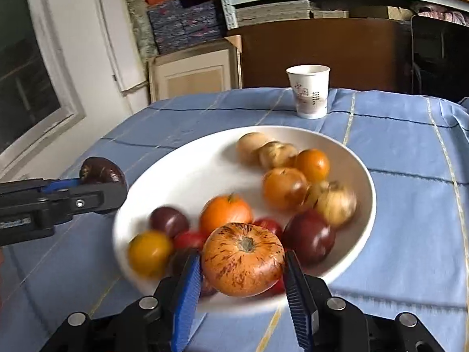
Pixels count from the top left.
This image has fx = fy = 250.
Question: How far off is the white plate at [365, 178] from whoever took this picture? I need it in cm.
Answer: It's roughly 21.4 cm from the lens.

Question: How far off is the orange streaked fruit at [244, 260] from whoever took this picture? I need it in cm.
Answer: It's roughly 10.7 cm from the lens.

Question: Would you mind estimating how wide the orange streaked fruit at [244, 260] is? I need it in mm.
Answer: It's about 39 mm across.

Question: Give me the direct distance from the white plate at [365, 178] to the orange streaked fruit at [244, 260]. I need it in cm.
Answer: Best guess: 16.3 cm.

